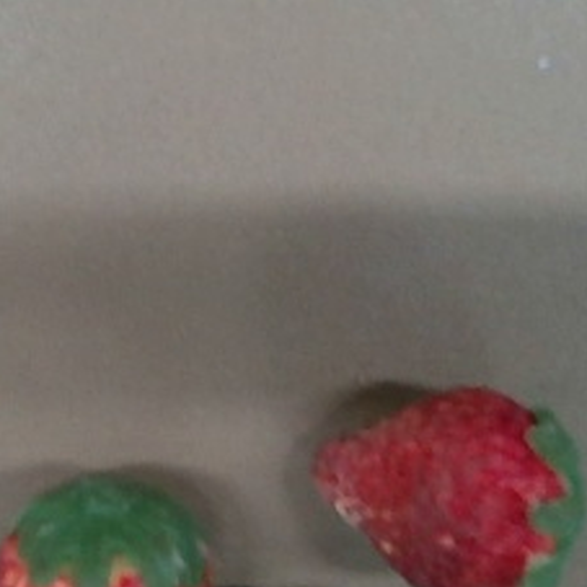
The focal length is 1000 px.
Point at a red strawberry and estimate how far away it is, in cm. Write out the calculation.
Location: (461, 492)
Edge pixels: (335, 440), (572, 537)
Apparent span = sqrt((572 - 335)**2 + (537 - 440)**2) = 256 px
True span ~ 3.4 cm
Distance = focal length * true span / apparent span = 1000 * 3.4 / 256 = 13.3 cm
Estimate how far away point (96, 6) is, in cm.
13.9
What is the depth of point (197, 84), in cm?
14.2
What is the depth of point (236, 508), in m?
0.155
